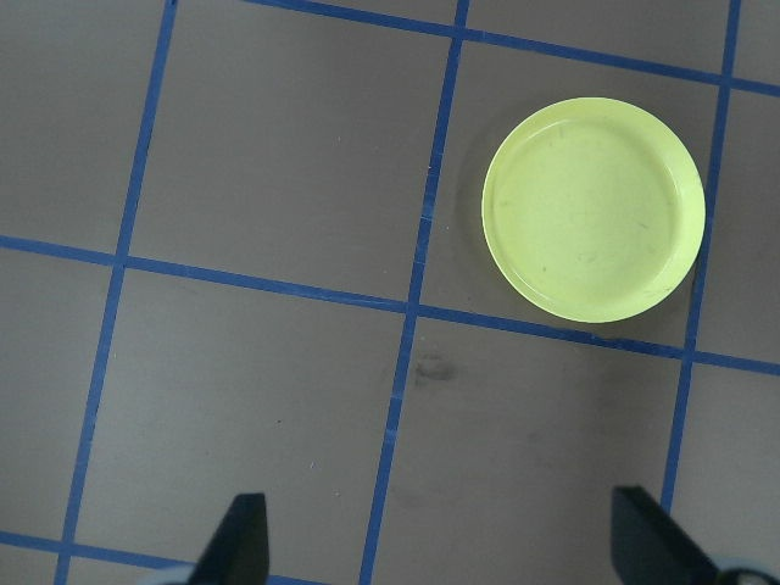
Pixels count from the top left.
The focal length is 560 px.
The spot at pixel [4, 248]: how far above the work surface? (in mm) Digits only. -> 0
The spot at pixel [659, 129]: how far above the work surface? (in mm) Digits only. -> 17
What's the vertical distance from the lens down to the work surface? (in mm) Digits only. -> 470
